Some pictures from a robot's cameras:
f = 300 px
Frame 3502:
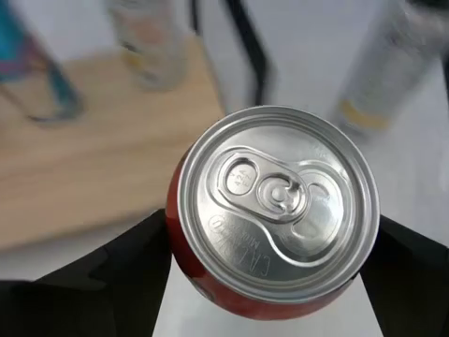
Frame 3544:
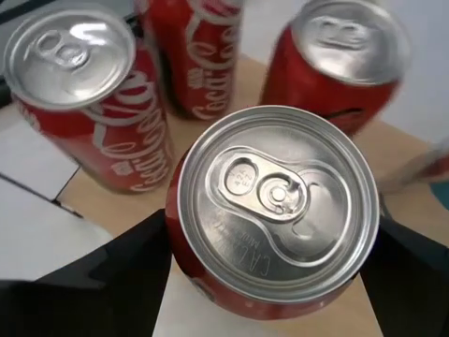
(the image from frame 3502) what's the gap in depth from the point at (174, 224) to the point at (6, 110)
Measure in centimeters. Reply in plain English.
About 21.5 centimeters.
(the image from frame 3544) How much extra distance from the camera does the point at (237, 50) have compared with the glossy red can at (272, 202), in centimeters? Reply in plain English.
Depth difference is 11.7 centimeters.
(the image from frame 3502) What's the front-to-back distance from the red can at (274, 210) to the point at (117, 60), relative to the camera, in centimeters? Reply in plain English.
It's 24.7 centimeters farther away.
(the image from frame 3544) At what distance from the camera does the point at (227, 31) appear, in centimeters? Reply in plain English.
17.0 centimeters.
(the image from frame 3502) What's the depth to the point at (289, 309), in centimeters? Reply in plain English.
About 7.8 centimeters from the camera.
